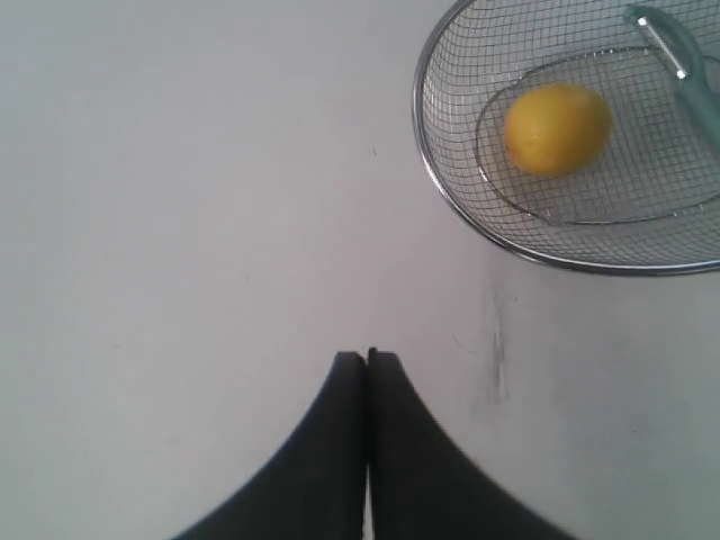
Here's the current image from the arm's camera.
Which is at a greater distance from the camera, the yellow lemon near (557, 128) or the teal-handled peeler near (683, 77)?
It's the teal-handled peeler.
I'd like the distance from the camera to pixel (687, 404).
35.1 centimetres.
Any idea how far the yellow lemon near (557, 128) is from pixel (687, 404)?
roughly 19.3 centimetres
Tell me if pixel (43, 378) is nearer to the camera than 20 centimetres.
No
